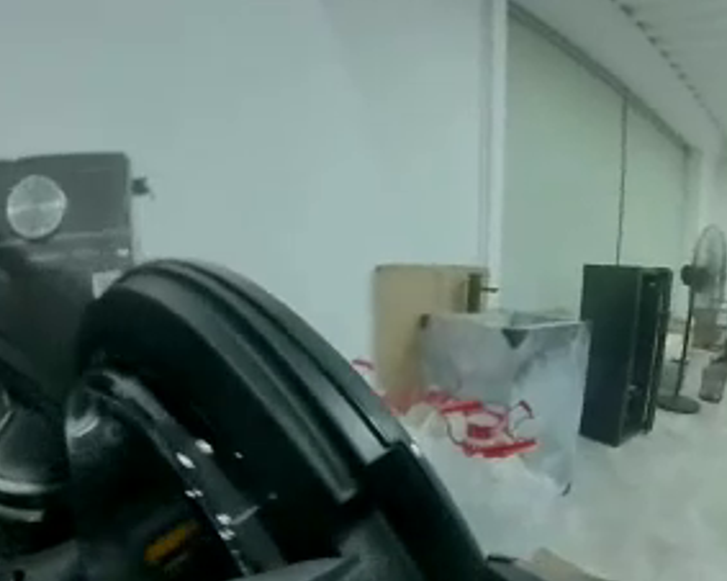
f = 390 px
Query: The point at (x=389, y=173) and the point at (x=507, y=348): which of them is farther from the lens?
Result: The point at (x=389, y=173) is deeper.
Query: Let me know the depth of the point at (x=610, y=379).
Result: Depth: 6.3 feet.
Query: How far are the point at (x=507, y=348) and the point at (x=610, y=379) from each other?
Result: Close to 4.0 feet.
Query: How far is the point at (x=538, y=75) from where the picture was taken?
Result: I'd estimate 7.4 feet.
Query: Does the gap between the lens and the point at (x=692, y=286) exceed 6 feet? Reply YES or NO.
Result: YES
